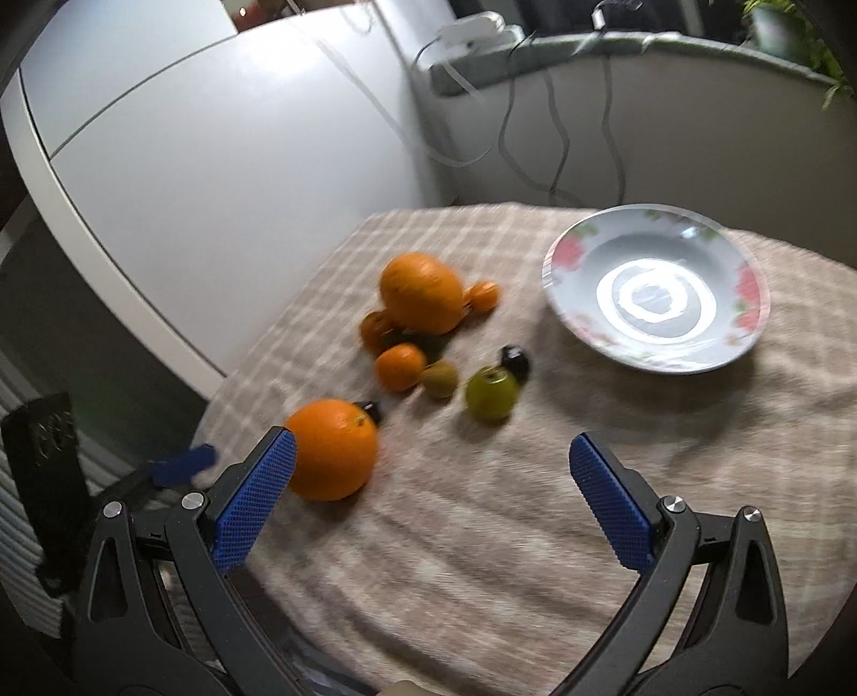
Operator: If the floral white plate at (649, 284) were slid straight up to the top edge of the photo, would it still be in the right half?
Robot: Yes.
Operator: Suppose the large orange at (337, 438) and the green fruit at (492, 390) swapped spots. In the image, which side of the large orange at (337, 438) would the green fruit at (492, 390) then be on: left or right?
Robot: Left.
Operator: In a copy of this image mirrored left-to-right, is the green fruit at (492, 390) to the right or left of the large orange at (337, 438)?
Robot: Left.
